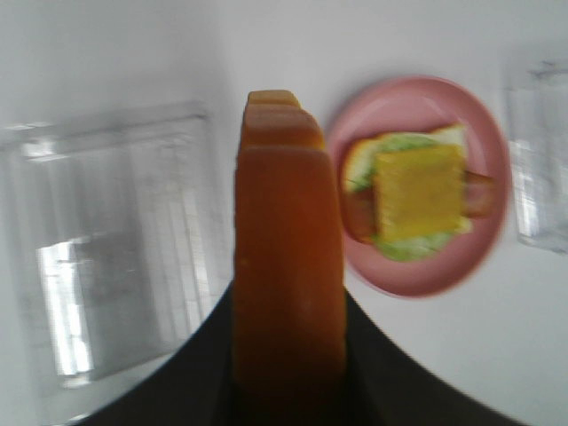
the point at <119, 167> depth value - 33.5 cm
camera-to-point at <302, 79> distance - 37.3 cm
depth reading for the point at <481, 182> - 39.6 cm
